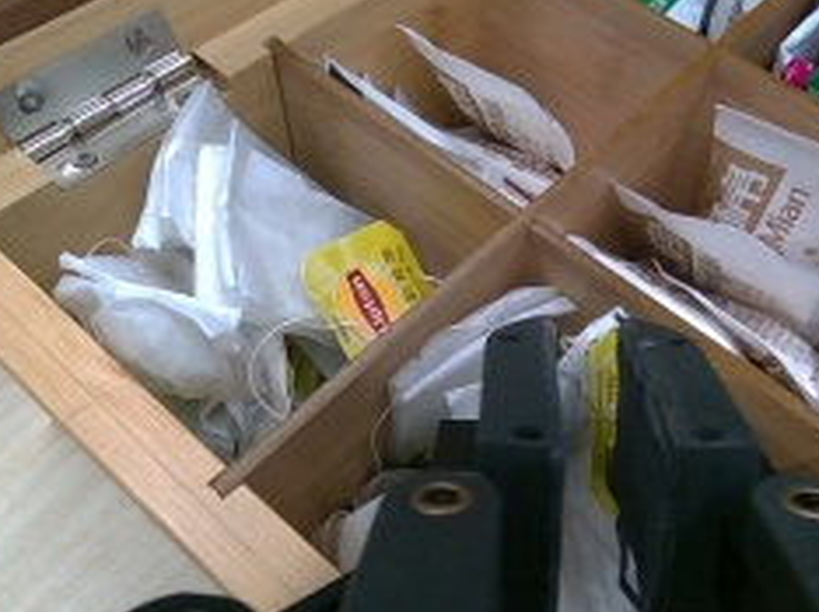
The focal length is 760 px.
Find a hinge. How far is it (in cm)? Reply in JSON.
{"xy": [96, 103], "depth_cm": 14.8}
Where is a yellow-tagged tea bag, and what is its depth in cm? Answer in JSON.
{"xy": [365, 274], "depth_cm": 14.9}
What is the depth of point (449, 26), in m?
0.201
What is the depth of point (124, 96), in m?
0.151
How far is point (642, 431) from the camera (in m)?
0.087
